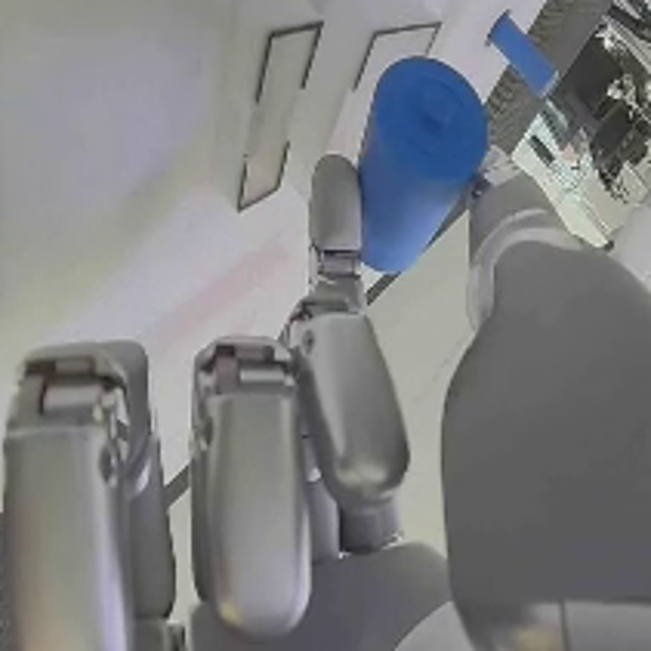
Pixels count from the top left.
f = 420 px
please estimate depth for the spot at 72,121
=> 8.2 cm
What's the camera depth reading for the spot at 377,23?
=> 11.1 cm
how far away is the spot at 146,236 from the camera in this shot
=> 12.7 cm
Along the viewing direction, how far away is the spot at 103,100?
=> 8.4 cm
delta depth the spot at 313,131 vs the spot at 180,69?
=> 4.2 cm
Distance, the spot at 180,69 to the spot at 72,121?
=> 2.8 cm
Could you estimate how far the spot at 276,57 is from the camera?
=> 9.9 cm
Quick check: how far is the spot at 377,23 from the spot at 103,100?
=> 7.8 cm
